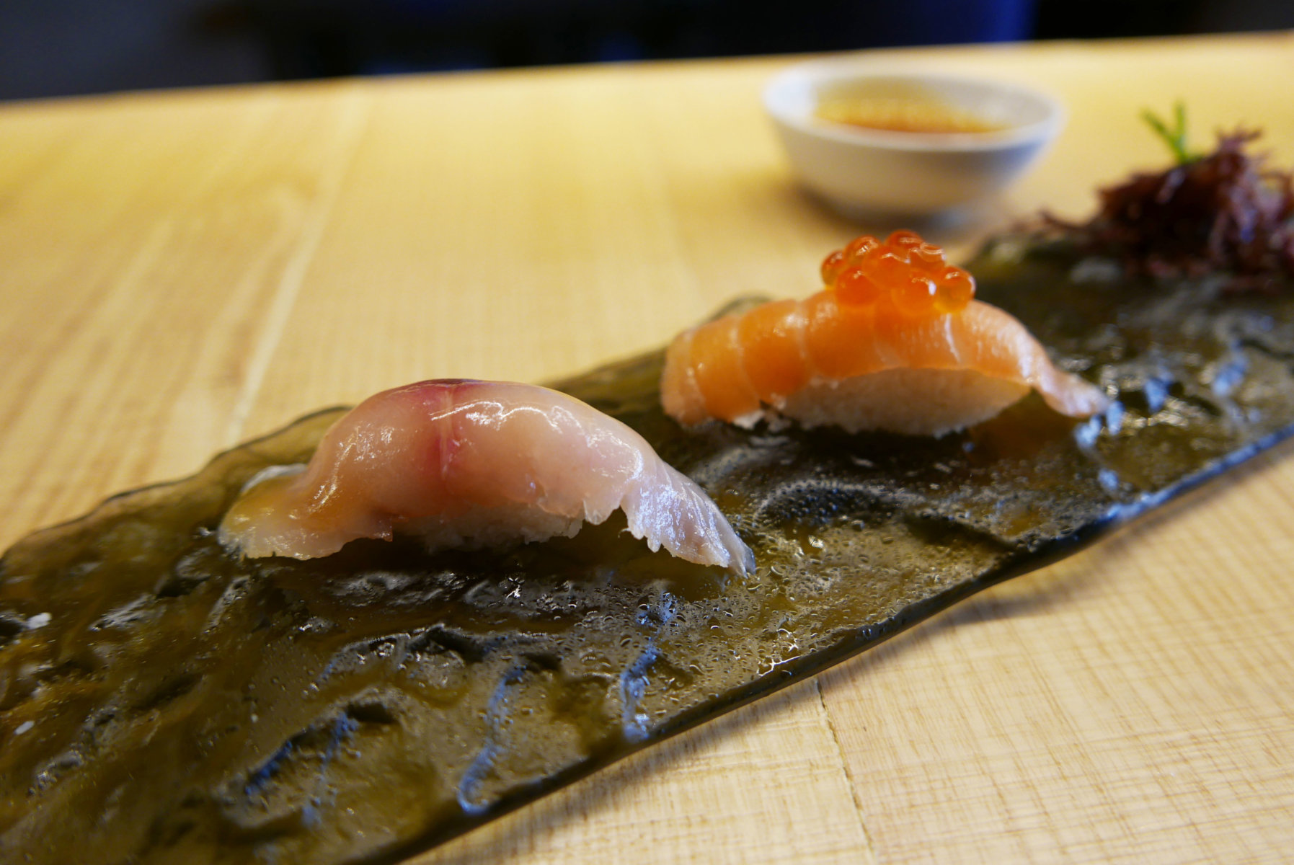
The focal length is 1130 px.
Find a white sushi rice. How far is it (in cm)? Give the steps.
Position in the image: (903, 402)
Endpoints: (769, 410), (1028, 392)
Size in the image = √((1028 - 769)² + (410 - 392)²) = 260 px
True size ≈ 4.7 cm
Distance = focal length × true size / size in the image = 1130 × 4.7 / 260 = 20.4 cm
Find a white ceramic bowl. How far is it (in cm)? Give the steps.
Position in the image: (906, 154)
Endpoints: (779, 131), (1046, 146)
Size in the image = √((1046 - 779)² + (146 - 131)²) = 267 px
True size ≈ 7.1 cm
Distance = focal length × true size / size in the image = 1130 × 7.1 / 267 = 30.0 cm
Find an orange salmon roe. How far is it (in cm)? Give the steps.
Position in the image: (897, 275)
Endpoints: (822, 264), (973, 287)
Size in the image = √((973 - 822)² + (287 - 264)²) = 153 px
True size ≈ 2.7 cm
Distance = focal length × true size / size in the image = 1130 × 2.7 / 153 = 19.9 cm
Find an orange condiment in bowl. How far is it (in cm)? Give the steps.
Position in the image: (903, 115)
Endpoints: (818, 107), (1006, 125)
Size in the image = √((1006 - 818)² + (125 - 107)²) = 189 px
True size ≈ 5.5 cm
Distance = focal length × true size / size in the image = 1130 × 5.5 / 189 = 32.9 cm
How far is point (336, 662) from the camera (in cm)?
16.0
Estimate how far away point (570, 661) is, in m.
0.161
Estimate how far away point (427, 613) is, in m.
0.167
